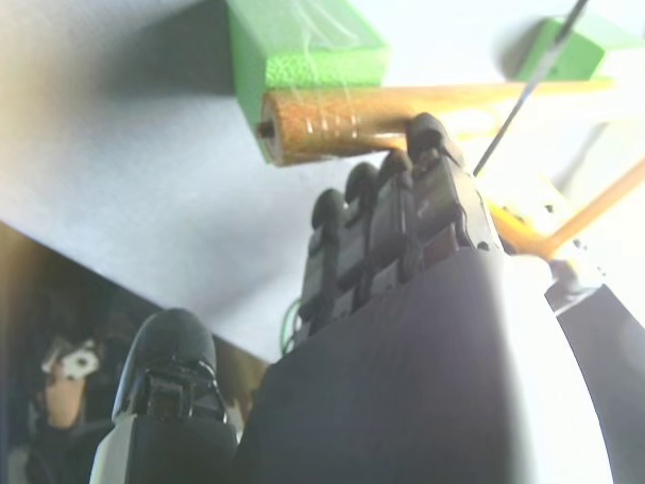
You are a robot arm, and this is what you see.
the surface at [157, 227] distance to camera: 11.0 inches
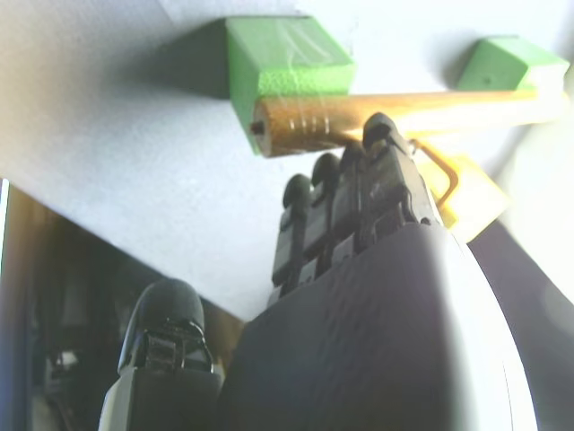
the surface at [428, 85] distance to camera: 12.0 inches
